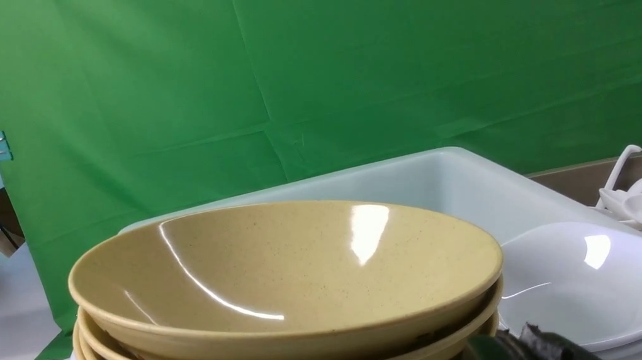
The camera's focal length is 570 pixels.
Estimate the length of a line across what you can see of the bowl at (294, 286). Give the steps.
Actual span ~ 17.6 cm
Edges: (80, 305), (500, 269)
Apparent span = sqrt((500 - 80)**2 + (305 - 269)**2) = 422 px
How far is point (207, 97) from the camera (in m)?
0.622
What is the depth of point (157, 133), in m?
0.634
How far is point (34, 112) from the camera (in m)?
0.622
